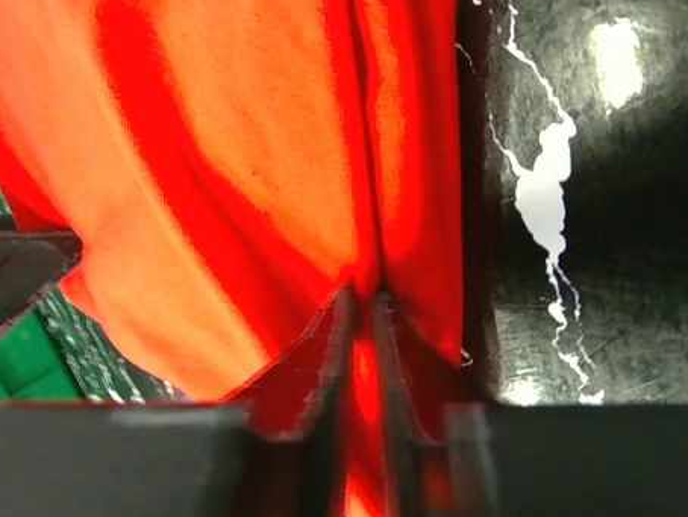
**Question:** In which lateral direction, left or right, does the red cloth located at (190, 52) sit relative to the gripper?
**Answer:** left

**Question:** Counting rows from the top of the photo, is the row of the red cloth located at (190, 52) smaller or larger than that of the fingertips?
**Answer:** smaller

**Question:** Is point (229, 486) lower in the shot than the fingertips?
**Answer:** yes

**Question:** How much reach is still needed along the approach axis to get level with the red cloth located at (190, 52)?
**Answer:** 4.6 cm

